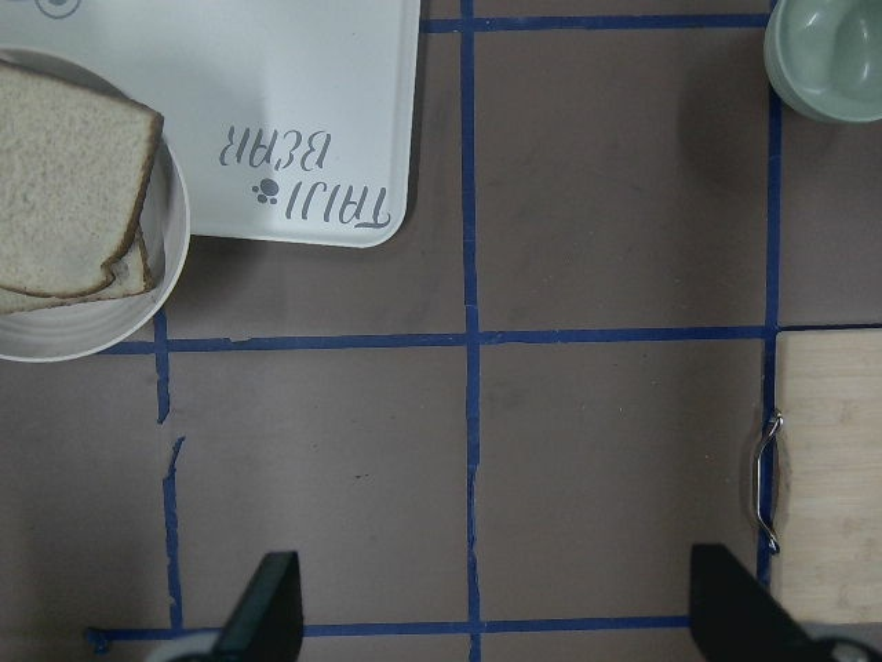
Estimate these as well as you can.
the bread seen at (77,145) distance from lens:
15.2 inches
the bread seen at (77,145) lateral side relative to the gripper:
Left
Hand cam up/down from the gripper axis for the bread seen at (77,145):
Up
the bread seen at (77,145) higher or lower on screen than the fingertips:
Higher
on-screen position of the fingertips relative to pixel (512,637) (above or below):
Above
